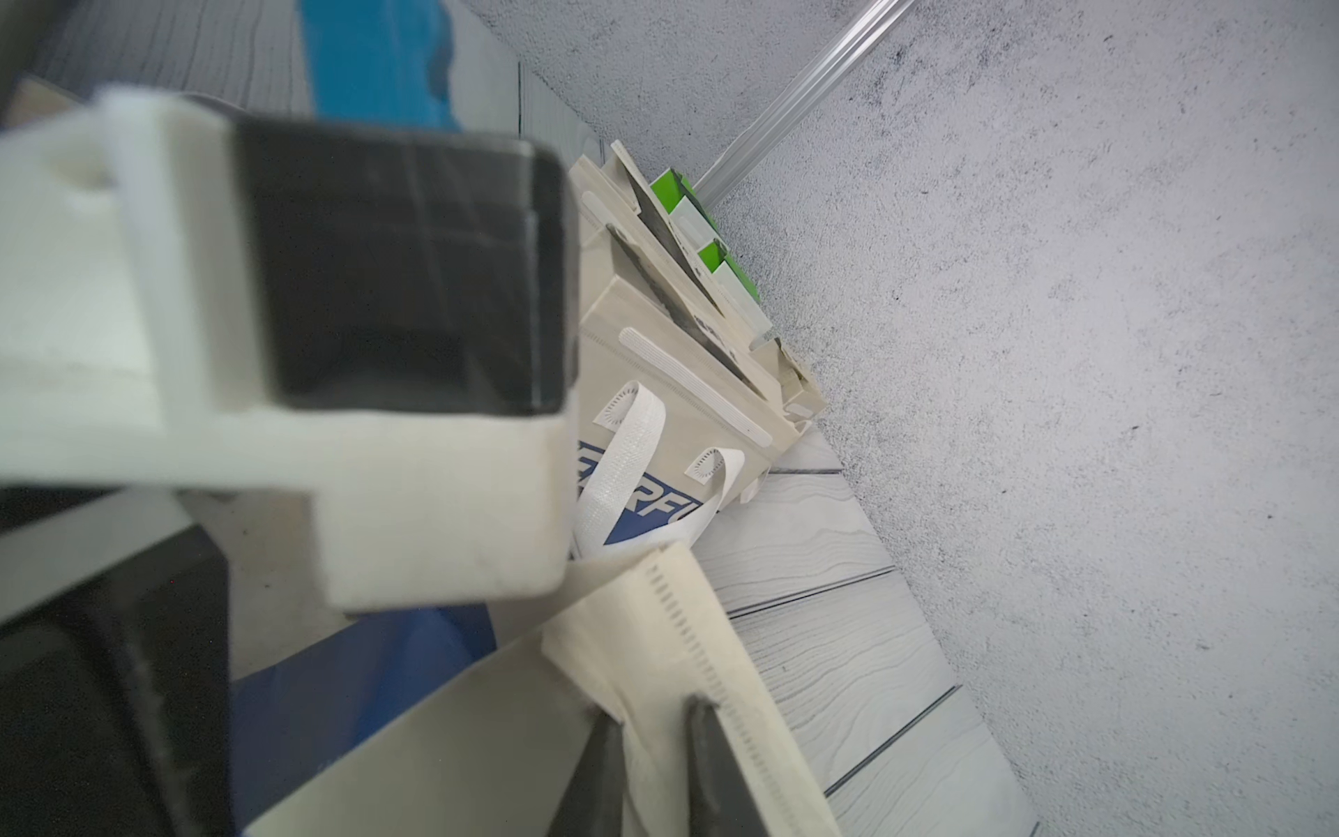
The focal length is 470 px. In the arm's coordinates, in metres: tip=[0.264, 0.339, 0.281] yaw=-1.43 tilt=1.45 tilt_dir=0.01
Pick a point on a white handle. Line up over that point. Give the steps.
White handle: pixel (634, 408)
Spot straight below the gripper: (663, 713)
Gap right in the picture ≈ 0.016 m, after correcting for the viewing angle (in raw pixels, the point is left of the landing spot)
Gap up in the picture ≈ 0.165 m
Picture right, in the arm's axes = (cos(yaw), sin(yaw)) = (cos(-1.43), sin(-1.43)) = (0.140, -0.990)
Picture up, in the arm's axes = (-sin(yaw), cos(yaw)) = (0.990, 0.140)
Move = gap right × picture right + gap up × picture up = 0.016 × (0.140, -0.990) + 0.165 × (0.990, 0.140) = (0.166, 0.007) m
Goal = tip + move = (0.264, 0.339) + (0.166, 0.007) = (0.430, 0.346) m
Length of the move = √(0.166² + 0.007²) = 0.166 m
Already lined up (within 0.02 m)? 0.166 ≥ 0.02, so no
